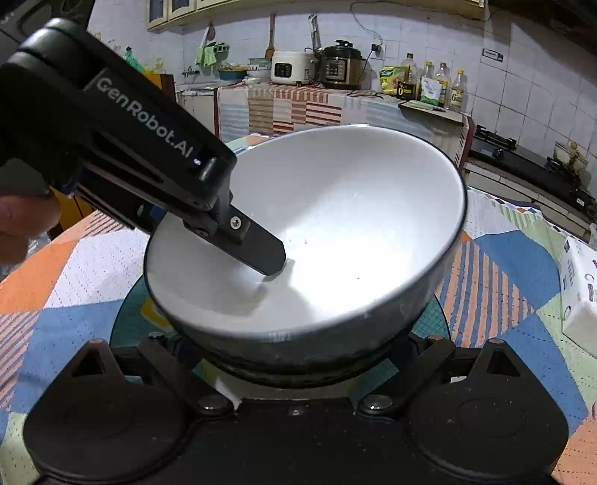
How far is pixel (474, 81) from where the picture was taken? It's roughly 98.6 cm from the lens.
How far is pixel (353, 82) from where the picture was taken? It's roughly 123.6 cm from the lens.
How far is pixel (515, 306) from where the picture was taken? It's roughly 20.9 cm from the lens.
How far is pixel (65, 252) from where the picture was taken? It's roughly 26.9 cm from the lens.
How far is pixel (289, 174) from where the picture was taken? It's roughly 14.8 cm from the lens.
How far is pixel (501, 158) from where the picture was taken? It's roughly 87.5 cm from the lens.
